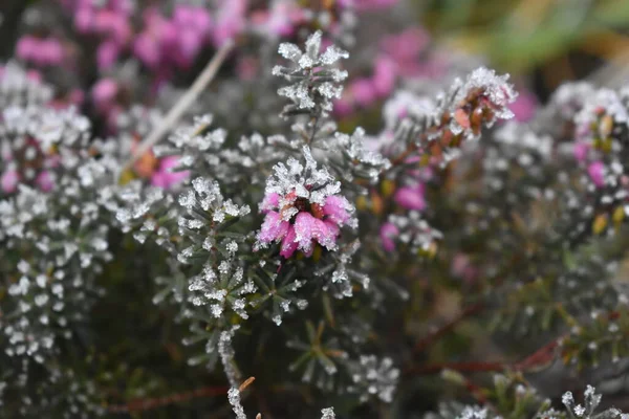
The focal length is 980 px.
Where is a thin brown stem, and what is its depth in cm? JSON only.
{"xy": [182, 103], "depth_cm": 22.0}
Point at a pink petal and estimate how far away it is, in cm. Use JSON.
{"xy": [305, 229], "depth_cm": 15.0}
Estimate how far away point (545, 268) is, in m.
0.203
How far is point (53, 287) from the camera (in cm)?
17.4
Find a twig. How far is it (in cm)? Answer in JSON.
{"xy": [495, 367], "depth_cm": 18.7}
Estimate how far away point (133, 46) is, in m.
0.254
